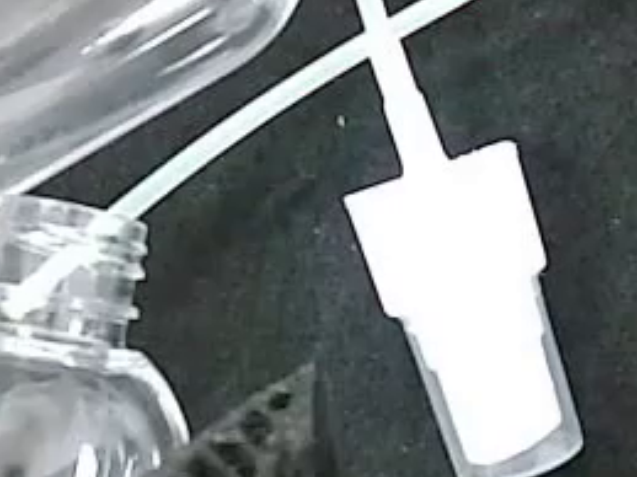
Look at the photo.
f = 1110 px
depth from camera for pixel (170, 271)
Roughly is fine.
17 centimeters.
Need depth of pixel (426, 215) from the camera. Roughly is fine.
14 centimeters.
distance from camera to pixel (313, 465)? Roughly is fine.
12 centimeters.
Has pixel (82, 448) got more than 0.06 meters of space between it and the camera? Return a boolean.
True
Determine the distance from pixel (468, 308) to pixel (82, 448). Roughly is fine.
5 centimeters.
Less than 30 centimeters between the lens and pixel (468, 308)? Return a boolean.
True
